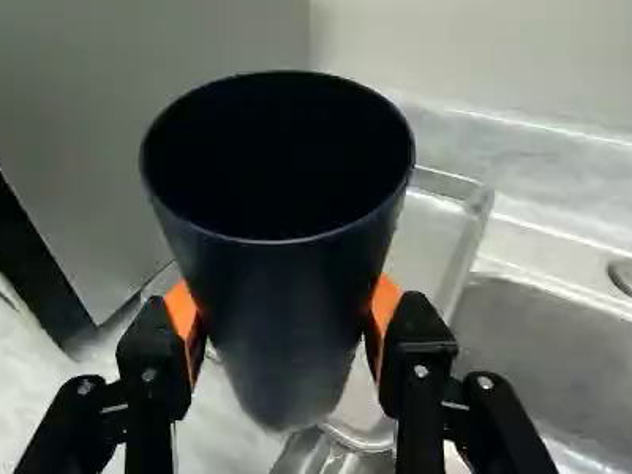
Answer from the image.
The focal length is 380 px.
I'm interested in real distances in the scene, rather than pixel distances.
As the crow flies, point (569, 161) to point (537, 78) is 9 centimeters.
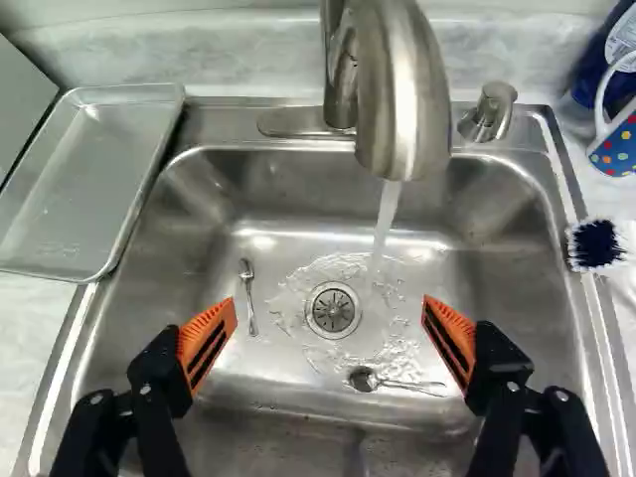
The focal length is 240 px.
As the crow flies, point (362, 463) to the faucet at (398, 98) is 47 centimeters.
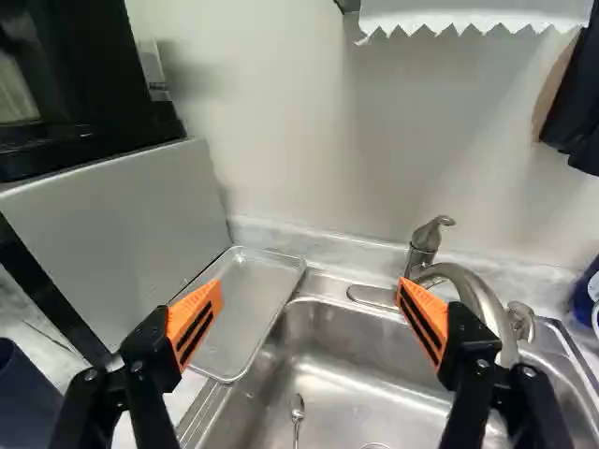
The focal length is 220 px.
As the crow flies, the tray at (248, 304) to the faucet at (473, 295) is 39 centimeters.
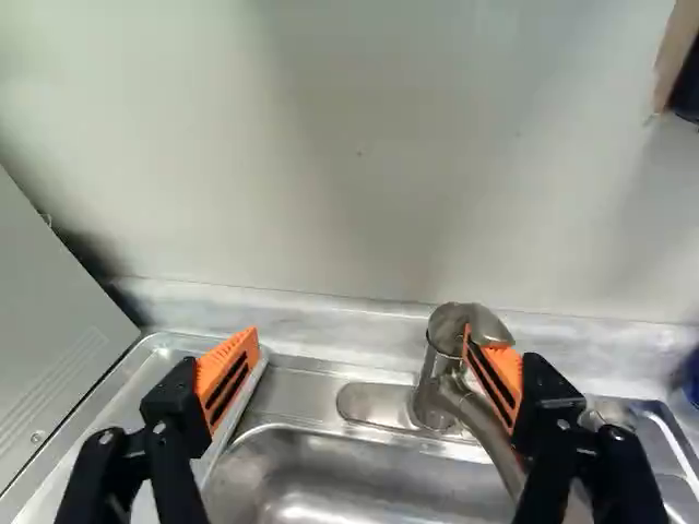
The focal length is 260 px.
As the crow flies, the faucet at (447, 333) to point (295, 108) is 24 centimeters.
